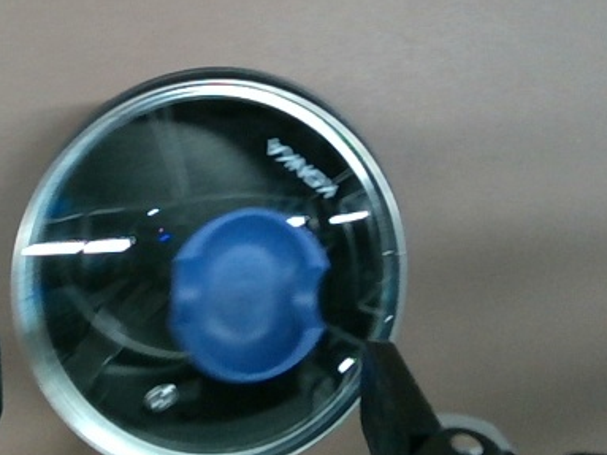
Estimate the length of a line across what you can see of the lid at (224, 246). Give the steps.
True size ≈ 17.0 cm
Endpoints: (106, 452), (310, 96)
Size in pixels = √((310 - 106)² + (452 - 96)²) = 410 px
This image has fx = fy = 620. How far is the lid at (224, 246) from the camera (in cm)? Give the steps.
Distance = focal length × true size / size in pixels = 620 × 17.0 / 410 = 25.7 cm
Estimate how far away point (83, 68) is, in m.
0.334
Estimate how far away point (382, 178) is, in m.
0.264
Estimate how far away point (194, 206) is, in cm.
26.3
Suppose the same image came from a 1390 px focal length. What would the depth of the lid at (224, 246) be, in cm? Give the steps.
Distance = focal length × true size / size in pixels = 1390 × 17.0 / 410 = 57.6 cm
